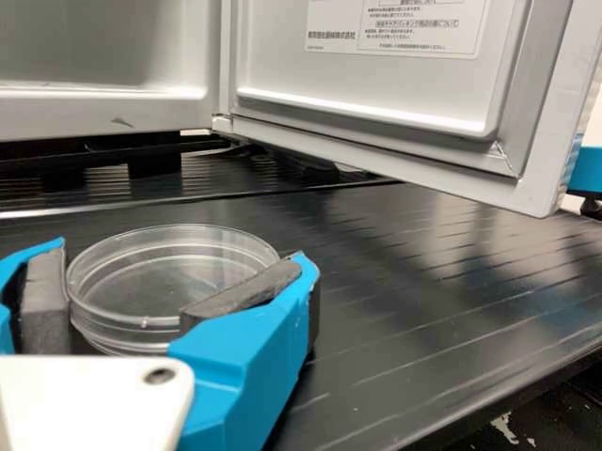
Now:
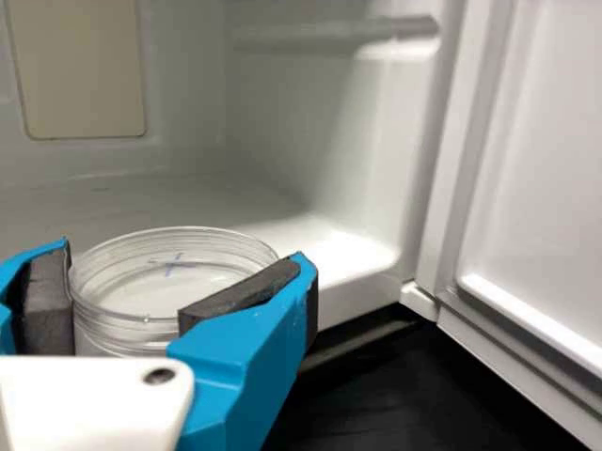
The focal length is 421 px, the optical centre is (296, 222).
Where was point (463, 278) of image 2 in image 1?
[239, 89]
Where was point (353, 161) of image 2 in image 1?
[173, 33]
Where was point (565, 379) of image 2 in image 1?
[283, 119]
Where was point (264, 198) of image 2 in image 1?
[111, 80]
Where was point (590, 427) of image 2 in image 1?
[295, 139]
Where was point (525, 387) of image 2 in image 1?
[271, 138]
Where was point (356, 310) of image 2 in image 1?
[181, 122]
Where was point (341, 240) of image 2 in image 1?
[170, 88]
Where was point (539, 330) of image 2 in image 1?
[270, 96]
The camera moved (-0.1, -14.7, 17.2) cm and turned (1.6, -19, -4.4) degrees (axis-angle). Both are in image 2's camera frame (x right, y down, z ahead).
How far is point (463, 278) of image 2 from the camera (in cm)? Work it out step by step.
Same point in image 1: (239, 89)
Lens distortion: small
Corrected for the turn = (239, 89) rotated by (-1.6, 19, 4.4) degrees = (390, 102)
Disparity in y = 102 - 278 = -176 px
Pixels from centre = 102 - 222 = -120 px
Depth = (focal length × move down - pixels from centre × move ahead) / disparity = (421 × (-14.7) - (-120) × 17.2) / (-176) = (-6188.7 - (-2064)) / (-176) = -4124.7 / (-176) = 23.4 cm
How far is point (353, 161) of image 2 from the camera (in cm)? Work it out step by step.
Same point in image 1: (173, 33)
Lens distortion: small
Corrected for the turn = (173, 33) rotated by (-1.6, 19, 4.4) degrees = (330, 50)
Disparity in y = 50 - 161 = -111 px
Pixels from centre = 50 - 222 = -172 px
Depth = (focal length × move down - pixels from centre × move ahead) / disparity = (421 × (-14.7) - (-172) × 17.2) / (-111) = (-6188.7 - (-2958.4)) / (-111) = -3230.3 / (-111) = 29.1 cm
